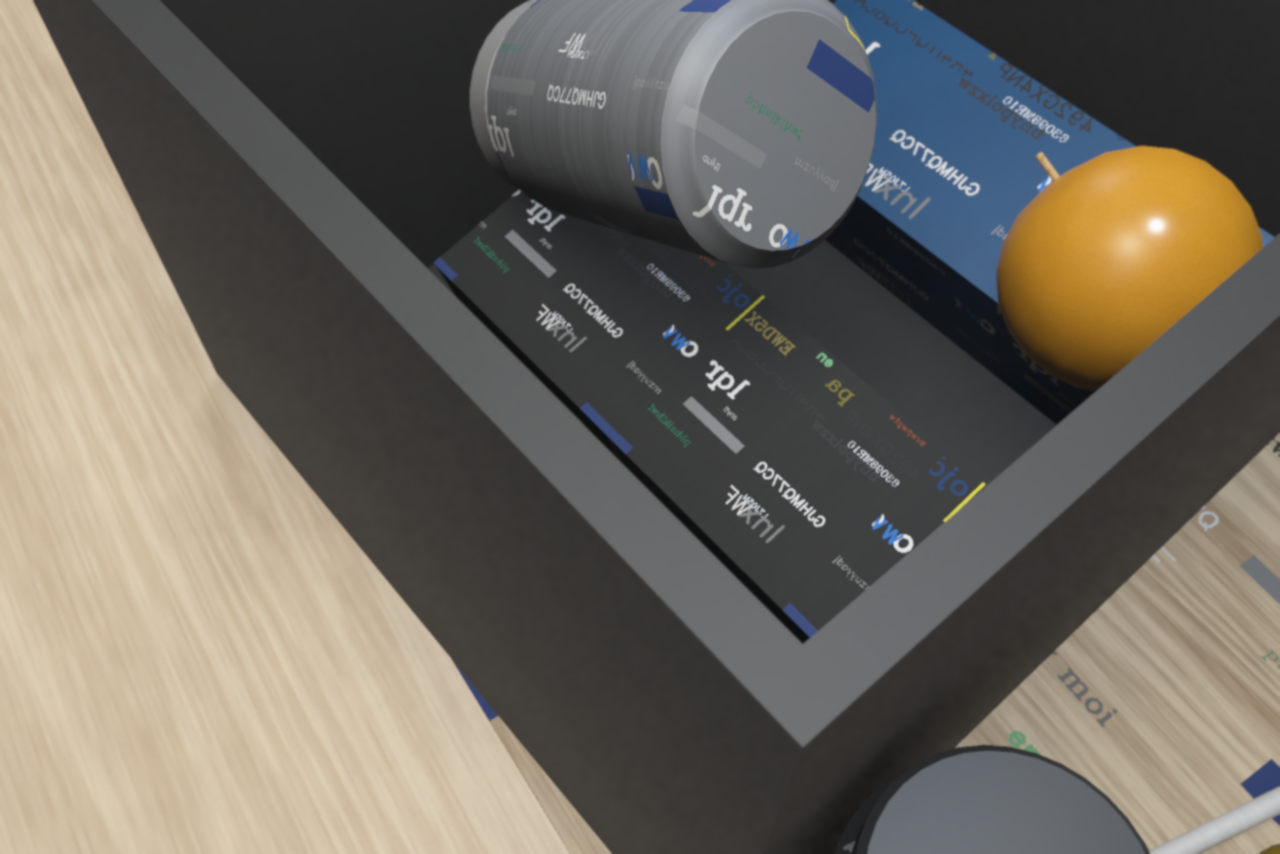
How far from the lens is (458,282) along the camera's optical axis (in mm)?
417

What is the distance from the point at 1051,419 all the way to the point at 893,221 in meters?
0.105

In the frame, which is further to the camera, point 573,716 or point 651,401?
point 651,401

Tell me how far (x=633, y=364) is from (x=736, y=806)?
186mm

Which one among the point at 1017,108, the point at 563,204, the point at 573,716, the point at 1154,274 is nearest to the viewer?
the point at 573,716

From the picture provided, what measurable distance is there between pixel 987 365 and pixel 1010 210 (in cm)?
7.5

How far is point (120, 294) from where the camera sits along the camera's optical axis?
0.513m

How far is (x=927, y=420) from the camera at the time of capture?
0.476 metres

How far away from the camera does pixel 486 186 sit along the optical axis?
19.99 inches

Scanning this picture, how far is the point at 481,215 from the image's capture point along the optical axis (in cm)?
51.8

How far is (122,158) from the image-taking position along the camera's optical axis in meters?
0.370

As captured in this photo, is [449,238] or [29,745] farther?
[449,238]

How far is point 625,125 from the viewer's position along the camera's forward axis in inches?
12.11

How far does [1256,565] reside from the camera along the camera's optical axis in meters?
0.445

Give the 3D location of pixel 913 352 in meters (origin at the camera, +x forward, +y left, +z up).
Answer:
(0.494, -0.113, 0.031)

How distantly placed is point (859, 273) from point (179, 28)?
12.49 inches

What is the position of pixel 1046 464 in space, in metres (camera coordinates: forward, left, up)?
(0.210, -0.071, -0.007)

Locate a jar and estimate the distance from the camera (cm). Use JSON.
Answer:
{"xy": [682, 119], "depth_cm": 29.3}
